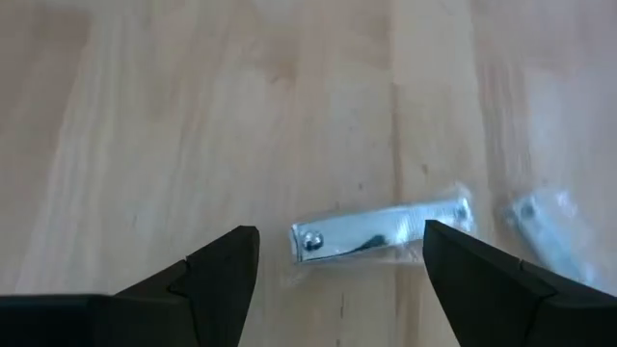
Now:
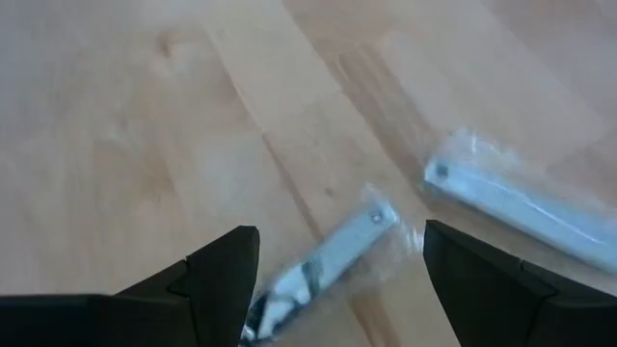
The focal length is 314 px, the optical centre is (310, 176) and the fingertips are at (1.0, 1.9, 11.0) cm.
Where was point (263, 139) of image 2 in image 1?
[392, 89]
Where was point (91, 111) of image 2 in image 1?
out of view
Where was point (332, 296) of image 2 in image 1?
[385, 255]
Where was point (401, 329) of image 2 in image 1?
[425, 314]
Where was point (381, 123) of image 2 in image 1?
[494, 143]
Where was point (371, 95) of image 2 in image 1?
[499, 114]
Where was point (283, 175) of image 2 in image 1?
[394, 133]
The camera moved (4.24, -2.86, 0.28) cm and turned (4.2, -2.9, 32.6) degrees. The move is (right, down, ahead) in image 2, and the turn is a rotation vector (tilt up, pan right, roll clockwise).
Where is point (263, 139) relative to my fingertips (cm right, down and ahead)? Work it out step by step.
Match in image 1: (392, 89)
Lens distortion: small
Without the rotation = (392, 89) rotated by (-4.2, 2.9, -32.6) degrees = (353, 77)
Disparity in x = 353 - 263 = 90 px
Pixels from centre = 353 - 310 = 43 px
Depth = (focal length · move right - pixels from centre · move ahead) / disparity = (314 · 4.24 - 43 · 0.28) / 90 = (1331.36 - 12.04) / 90 = 1319.32 / 90 = 14.7 cm
Right of the camera = (x - centre x) · depth / focal length = (263 - 310) · 14.7 / 314 = -2.2 cm
Down from the camera = (y - centre y) · depth / focal length = (139 - 176) · 14.7 / 314 = -1.7 cm
Offset = (right, down, depth) - fingertips = (-2.2, -1.7, 14.7) - (1.0, 1.9, 11.0) = (-3.2, -3.6, 3.7) cm
Between the fingers? no
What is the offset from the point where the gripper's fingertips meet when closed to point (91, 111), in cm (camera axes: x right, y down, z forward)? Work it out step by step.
Match in image 1: out of view, so can't triangulate
Estimated depth ≈ 15.7 cm
Right of the camera ≈ -11.2 cm
Down from the camera ≈ -3.3 cm
Offset = (right, down, depth) - fingertips = (-11.2, -3.3, 15.7) - (1.0, 1.9, 11.0) = (-12.2, -5.2, 4.7) cm
Between the fingers? no
